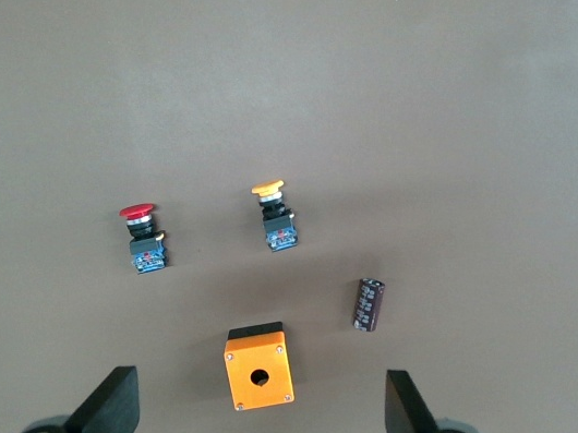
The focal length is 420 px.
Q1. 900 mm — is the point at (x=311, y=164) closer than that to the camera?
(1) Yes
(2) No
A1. (1)

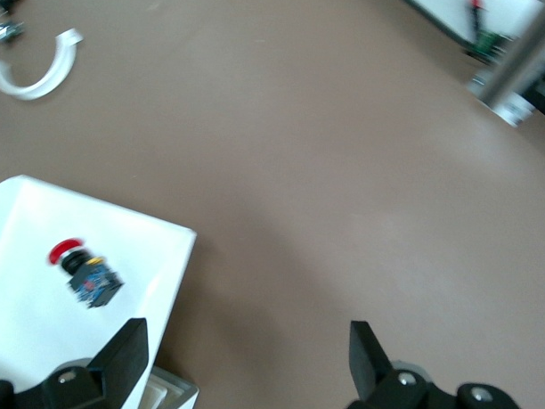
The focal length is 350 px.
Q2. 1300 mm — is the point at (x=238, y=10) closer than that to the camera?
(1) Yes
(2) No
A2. (1)

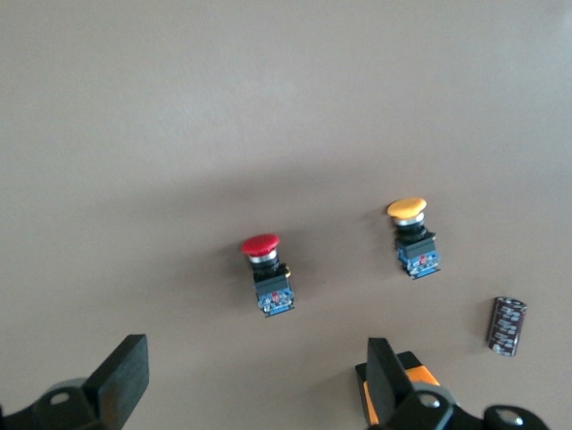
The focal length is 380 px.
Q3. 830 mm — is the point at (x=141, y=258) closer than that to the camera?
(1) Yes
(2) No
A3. (1)

